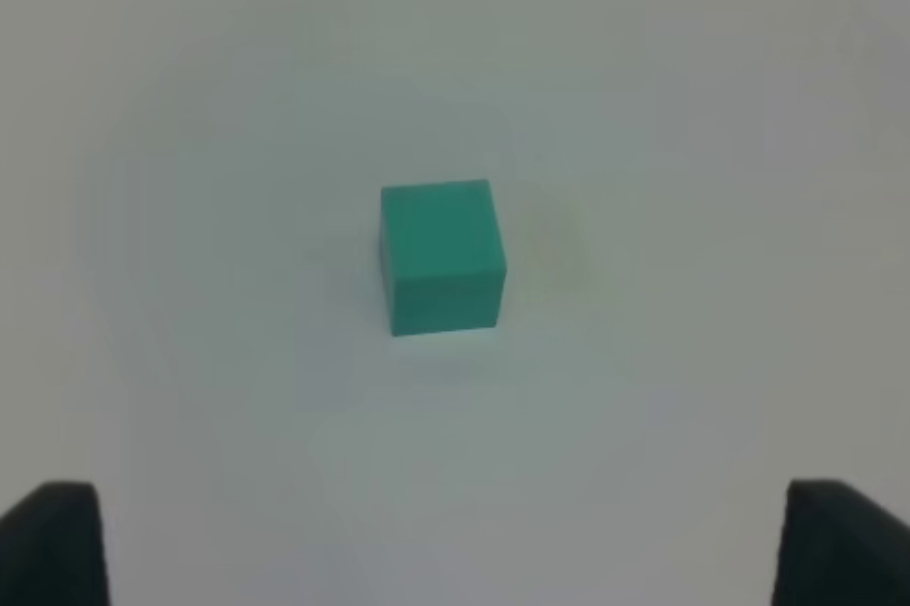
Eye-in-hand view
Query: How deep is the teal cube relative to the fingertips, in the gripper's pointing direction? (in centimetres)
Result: 25.1 centimetres in the pointing direction.
